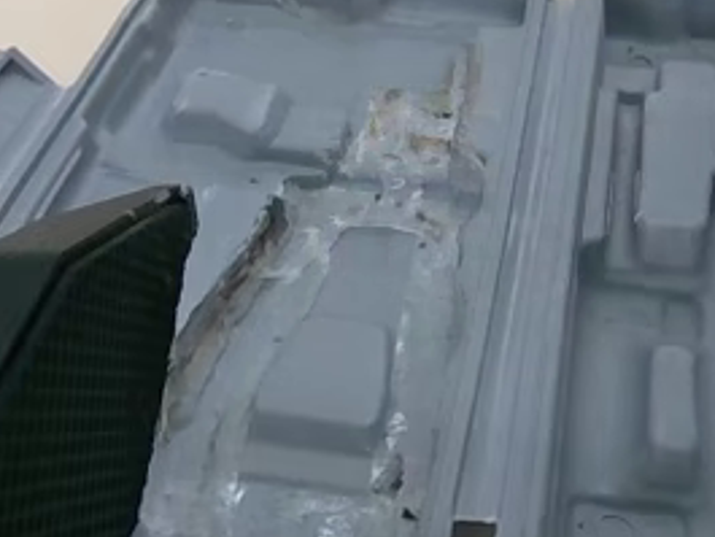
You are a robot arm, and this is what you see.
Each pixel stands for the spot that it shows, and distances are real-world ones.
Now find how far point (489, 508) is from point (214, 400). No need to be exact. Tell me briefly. From point (214, 400) to point (489, 508) it is 6 centimetres.
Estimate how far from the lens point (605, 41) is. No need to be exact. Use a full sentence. Seen from the camera, point (605, 41) lies at a depth of 29 centimetres.
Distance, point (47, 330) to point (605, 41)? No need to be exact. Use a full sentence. The segment joining point (47, 330) and point (605, 41) has a length of 24 centimetres.
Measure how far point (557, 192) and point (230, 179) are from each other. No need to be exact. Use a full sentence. A straight line from point (557, 192) to point (230, 179) would be 8 centimetres long.
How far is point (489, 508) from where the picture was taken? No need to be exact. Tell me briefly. Point (489, 508) lies at roughly 20 centimetres from the camera.
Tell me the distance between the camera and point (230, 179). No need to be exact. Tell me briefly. Point (230, 179) appears at a camera distance of 27 centimetres.
